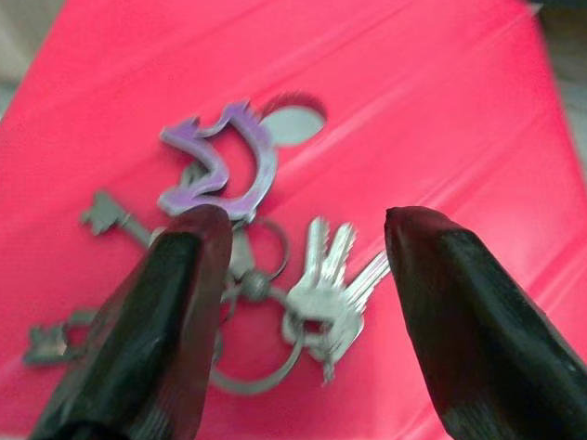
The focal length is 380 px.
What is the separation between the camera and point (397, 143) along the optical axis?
0.516 feet

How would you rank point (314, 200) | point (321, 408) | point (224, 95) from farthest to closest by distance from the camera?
1. point (224, 95)
2. point (314, 200)
3. point (321, 408)

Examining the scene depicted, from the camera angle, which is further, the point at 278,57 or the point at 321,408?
the point at 278,57

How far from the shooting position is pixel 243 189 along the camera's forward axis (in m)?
0.145

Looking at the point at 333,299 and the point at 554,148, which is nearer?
the point at 333,299

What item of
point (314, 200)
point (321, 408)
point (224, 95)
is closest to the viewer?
point (321, 408)

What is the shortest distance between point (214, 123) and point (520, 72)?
149mm

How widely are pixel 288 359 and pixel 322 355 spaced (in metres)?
0.011

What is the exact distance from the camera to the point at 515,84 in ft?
0.578

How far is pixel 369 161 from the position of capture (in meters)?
0.153

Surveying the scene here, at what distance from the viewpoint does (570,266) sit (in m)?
0.135

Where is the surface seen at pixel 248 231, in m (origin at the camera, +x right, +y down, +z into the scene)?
(-0.016, 0.004, 0.135)

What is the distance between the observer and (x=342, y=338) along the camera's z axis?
0.383 ft

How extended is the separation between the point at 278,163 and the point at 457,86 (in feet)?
0.312

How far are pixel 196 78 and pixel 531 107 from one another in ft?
0.505

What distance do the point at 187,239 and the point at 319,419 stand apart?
0.234 ft

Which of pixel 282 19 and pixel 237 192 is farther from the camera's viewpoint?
pixel 282 19

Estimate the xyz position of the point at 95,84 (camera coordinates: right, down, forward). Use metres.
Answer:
(-0.089, -0.060, 0.165)

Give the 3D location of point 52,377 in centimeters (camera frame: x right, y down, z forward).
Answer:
(-7.0, 4.6, 10.9)

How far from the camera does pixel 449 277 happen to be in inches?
2.56

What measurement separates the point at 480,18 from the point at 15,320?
0.809 ft

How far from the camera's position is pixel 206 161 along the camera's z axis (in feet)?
0.467

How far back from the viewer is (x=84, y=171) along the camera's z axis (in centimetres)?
14.4
